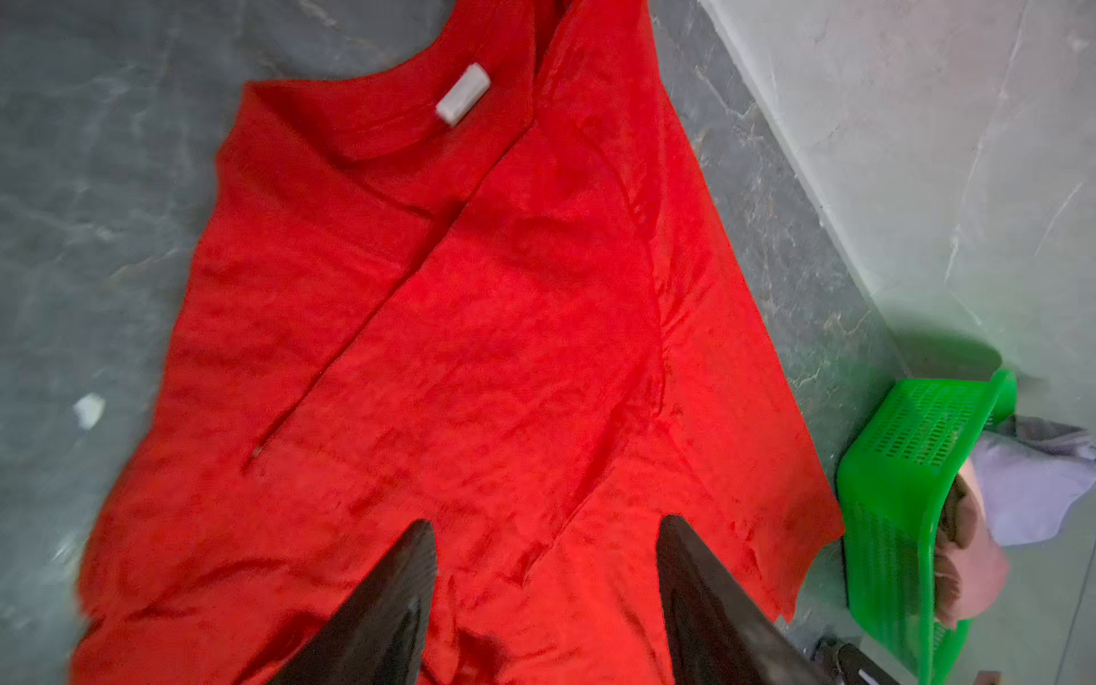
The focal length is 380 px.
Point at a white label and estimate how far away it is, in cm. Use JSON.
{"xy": [474, 81], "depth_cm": 17.5}
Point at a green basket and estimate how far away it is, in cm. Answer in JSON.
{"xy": [903, 460], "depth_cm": 41.3}
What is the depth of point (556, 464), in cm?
23.5
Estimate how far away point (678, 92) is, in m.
0.245
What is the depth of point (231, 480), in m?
0.152
